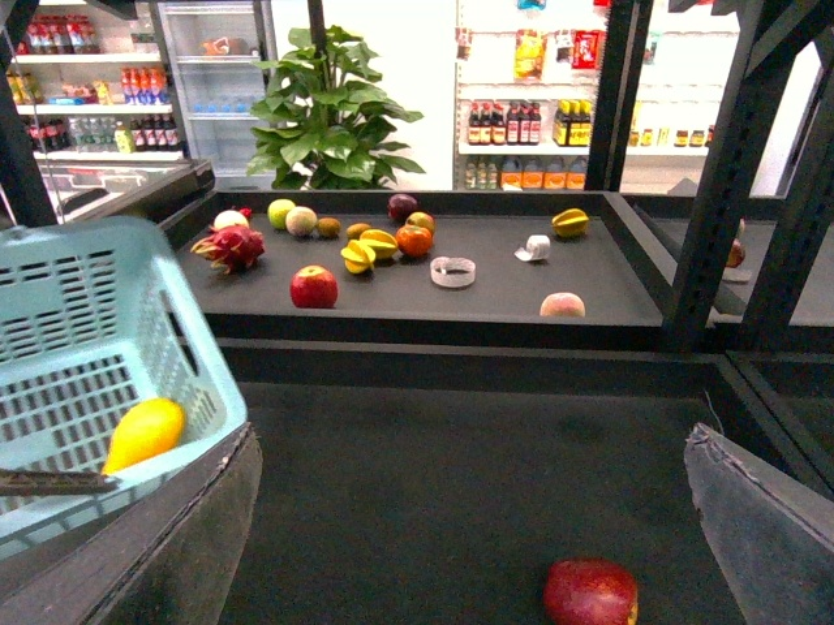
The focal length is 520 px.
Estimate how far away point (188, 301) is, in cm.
50.9
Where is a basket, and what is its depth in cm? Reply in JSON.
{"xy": [97, 298], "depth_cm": 59.7}
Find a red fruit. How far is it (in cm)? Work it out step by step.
Pixel: (236, 246)
Edges: (212, 268), (247, 227)
Apparent size = √((247 − 212)² + (268 − 227)²) = 54 px
Actual size ≈ 12.7 cm
Distance = focal length × actual size ÷ apparent size = 520 × 12.7 ÷ 54 = 122.3 cm
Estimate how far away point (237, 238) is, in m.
1.206
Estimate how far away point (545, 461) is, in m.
0.687
